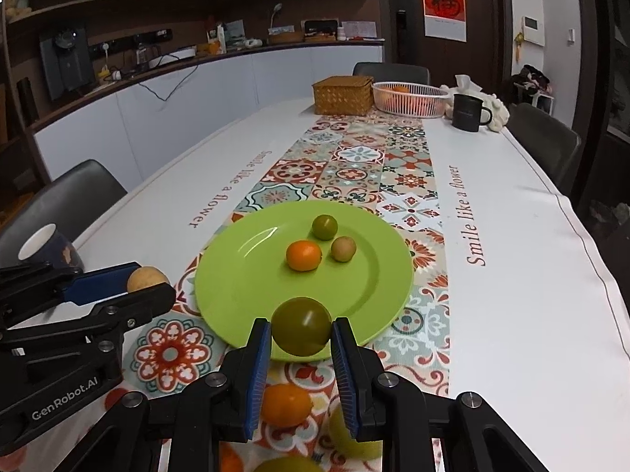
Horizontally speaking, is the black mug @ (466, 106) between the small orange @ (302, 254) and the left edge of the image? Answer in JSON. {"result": "no"}
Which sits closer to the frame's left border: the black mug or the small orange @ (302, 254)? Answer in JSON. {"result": "the small orange"}
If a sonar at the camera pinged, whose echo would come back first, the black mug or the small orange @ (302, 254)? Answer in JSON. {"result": "the small orange"}
